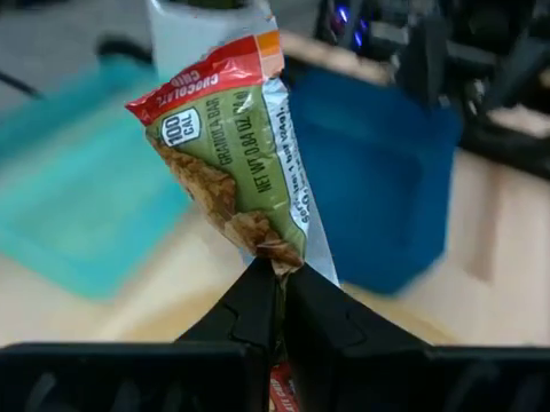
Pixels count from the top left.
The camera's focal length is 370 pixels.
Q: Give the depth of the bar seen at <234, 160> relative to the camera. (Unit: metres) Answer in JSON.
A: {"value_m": 0.09}
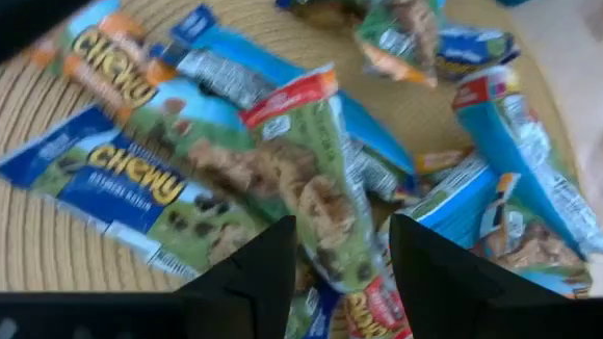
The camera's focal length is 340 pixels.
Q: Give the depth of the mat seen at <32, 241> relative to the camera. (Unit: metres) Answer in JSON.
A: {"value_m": 0.13}
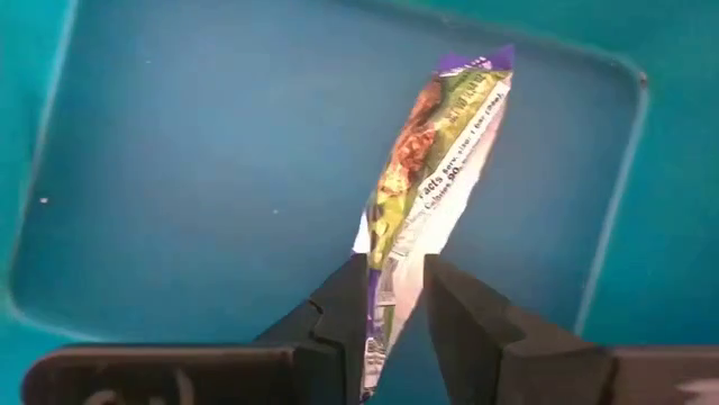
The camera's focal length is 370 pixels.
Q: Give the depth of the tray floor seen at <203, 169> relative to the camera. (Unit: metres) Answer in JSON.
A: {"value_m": 0.15}
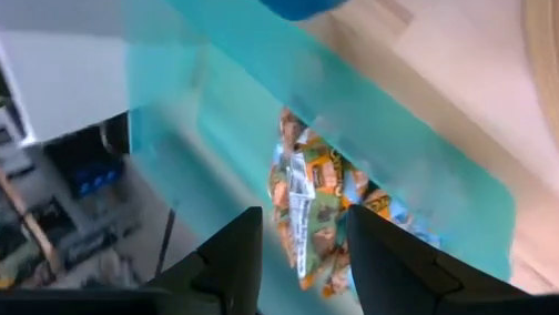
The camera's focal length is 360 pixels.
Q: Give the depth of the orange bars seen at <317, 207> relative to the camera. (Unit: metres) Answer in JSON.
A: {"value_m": 0.23}
